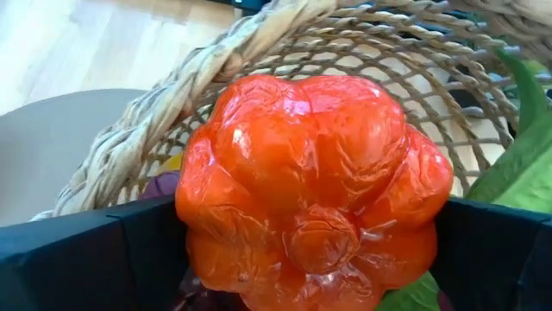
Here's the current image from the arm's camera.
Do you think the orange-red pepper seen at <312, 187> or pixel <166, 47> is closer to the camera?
the orange-red pepper seen at <312, 187>
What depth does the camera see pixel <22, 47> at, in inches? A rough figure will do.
13 in
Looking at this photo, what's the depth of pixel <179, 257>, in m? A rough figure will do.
0.08 m
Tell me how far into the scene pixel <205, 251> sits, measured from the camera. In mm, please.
78 mm
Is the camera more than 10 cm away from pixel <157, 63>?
yes
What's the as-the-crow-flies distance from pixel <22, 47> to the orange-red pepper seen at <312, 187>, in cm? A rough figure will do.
43 cm
